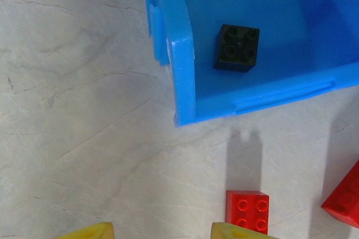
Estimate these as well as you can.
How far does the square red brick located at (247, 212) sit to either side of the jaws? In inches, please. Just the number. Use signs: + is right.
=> +2.8
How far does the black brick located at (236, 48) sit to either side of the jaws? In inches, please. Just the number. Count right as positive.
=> +2.5
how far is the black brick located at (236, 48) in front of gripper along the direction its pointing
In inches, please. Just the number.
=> 5.8
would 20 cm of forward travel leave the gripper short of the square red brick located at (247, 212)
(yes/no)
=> No
